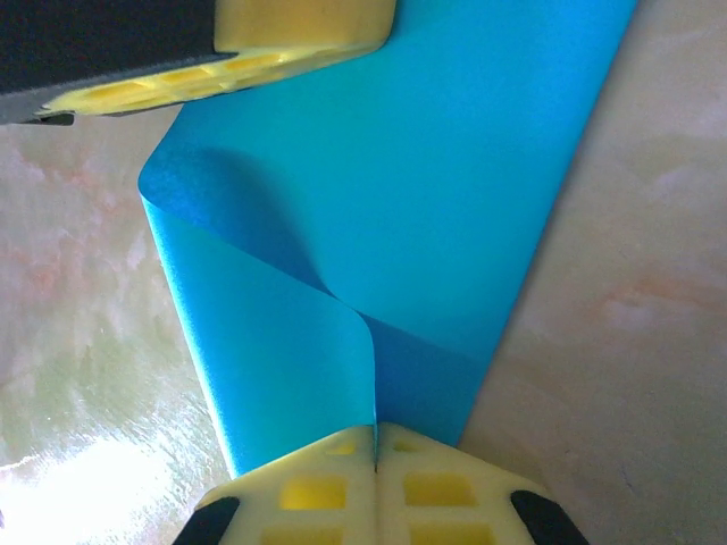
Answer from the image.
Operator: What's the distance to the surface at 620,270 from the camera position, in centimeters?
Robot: 6.9 centimeters
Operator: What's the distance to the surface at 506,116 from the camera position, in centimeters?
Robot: 7.4 centimeters
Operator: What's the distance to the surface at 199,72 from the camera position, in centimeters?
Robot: 6.5 centimeters
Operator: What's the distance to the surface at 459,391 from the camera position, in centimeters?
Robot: 8.4 centimeters
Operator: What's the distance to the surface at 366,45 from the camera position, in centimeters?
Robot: 8.1 centimeters
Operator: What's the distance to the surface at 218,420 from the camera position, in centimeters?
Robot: 12.3 centimeters
